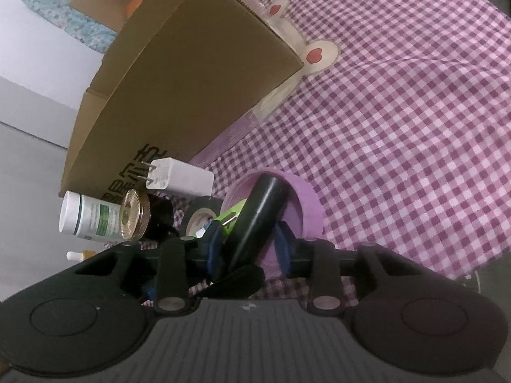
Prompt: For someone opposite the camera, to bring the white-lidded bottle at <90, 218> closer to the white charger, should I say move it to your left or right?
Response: Left.

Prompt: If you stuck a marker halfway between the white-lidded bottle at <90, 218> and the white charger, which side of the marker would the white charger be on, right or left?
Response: Right.

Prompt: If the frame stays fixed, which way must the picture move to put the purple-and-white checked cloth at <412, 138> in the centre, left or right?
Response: Left.

